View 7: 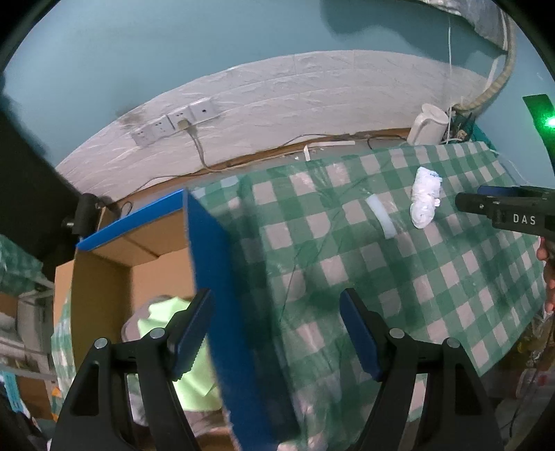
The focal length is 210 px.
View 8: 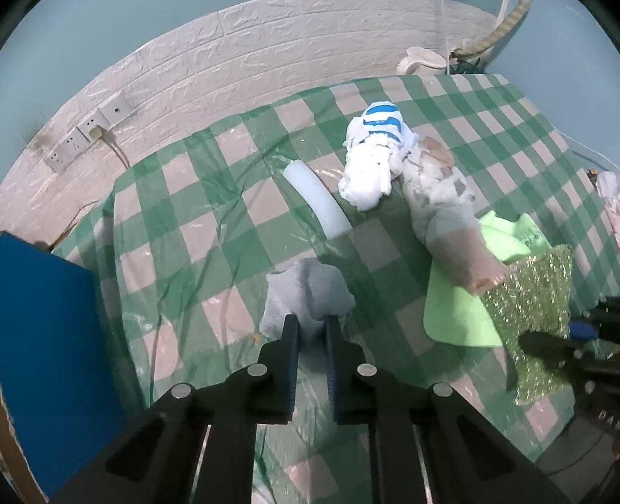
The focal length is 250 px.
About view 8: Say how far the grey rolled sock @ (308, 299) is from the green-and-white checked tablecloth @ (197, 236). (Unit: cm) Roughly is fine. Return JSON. {"answer_cm": 11}
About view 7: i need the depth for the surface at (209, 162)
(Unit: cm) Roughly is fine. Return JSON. {"answer_cm": 82}
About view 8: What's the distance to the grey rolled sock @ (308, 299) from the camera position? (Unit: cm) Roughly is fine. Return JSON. {"answer_cm": 12}
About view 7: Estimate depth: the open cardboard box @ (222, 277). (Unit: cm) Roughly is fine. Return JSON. {"answer_cm": 22}
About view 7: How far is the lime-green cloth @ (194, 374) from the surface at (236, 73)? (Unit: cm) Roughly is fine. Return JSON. {"answer_cm": 71}
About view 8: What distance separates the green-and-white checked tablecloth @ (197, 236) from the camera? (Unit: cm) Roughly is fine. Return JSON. {"answer_cm": 18}
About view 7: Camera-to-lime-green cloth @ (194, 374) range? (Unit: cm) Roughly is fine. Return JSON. {"answer_cm": 17}
